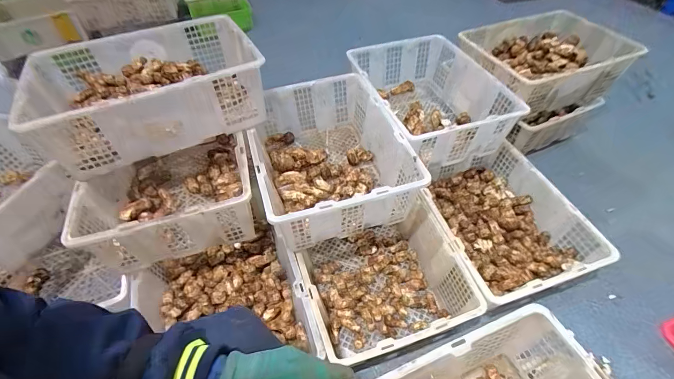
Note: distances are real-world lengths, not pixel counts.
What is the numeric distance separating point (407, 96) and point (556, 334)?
825 mm

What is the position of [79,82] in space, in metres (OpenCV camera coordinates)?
(-0.623, -0.260, 0.798)

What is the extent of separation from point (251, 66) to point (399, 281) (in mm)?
630

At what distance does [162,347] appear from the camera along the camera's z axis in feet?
0.97

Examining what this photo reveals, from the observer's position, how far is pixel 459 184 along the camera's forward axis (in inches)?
40.51

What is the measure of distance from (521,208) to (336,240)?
1.750 feet

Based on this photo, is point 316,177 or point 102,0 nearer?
point 316,177

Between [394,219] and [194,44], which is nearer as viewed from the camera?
[394,219]

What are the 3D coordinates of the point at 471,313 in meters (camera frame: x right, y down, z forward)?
(0.272, 0.251, 0.665)

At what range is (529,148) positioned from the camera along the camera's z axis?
44.52 inches

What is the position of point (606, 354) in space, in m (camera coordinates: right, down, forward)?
(0.616, 0.378, 0.755)

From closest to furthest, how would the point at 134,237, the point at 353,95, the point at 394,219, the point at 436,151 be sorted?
1. the point at 134,237
2. the point at 394,219
3. the point at 436,151
4. the point at 353,95

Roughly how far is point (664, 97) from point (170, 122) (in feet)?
5.76

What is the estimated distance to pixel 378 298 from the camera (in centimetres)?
84.1

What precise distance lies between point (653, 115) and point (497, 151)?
726 mm

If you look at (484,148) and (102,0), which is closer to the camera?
(484,148)

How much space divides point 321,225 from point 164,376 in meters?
0.46

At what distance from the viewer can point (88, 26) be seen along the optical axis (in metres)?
1.43

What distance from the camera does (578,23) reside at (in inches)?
44.52

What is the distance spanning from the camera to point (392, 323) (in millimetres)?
806

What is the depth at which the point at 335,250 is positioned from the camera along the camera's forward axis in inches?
37.21

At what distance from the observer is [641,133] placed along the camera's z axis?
1.15m

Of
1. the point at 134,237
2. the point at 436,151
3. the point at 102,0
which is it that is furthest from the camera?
the point at 102,0
